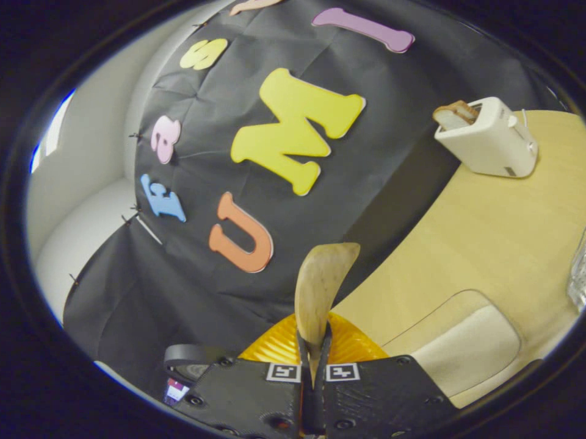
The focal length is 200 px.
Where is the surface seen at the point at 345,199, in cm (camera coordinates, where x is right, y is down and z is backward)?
(14.4, -6.7, -53.8)

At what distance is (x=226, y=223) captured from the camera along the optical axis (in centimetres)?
70.4

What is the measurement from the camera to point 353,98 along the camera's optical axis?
1.312ft

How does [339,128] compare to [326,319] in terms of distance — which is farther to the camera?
[339,128]

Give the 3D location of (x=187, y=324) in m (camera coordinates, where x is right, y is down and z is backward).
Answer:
(-0.555, 0.573, -0.775)

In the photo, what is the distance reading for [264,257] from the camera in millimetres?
723

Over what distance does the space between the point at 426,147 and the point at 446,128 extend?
118 mm

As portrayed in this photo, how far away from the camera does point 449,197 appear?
43.6 centimetres

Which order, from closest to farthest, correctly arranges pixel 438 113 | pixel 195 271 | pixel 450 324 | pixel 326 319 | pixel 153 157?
pixel 326 319 < pixel 450 324 < pixel 438 113 < pixel 153 157 < pixel 195 271

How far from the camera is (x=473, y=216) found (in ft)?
1.055

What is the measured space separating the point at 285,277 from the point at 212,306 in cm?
50.5

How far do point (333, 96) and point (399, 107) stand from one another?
0.550 ft

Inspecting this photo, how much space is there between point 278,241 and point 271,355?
0.592 metres

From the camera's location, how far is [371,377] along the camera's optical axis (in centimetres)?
4.9

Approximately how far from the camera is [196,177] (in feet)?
2.148

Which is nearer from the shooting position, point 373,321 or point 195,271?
point 373,321

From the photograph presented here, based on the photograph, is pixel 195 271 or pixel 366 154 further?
pixel 195 271

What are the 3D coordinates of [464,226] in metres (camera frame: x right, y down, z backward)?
(0.390, 0.006, -0.338)

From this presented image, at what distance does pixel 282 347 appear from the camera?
0.081m

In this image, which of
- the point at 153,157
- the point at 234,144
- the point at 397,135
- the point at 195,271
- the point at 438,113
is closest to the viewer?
the point at 438,113

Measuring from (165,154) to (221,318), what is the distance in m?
0.914

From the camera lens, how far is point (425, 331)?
26.7cm

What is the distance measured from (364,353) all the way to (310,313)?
0.037 metres
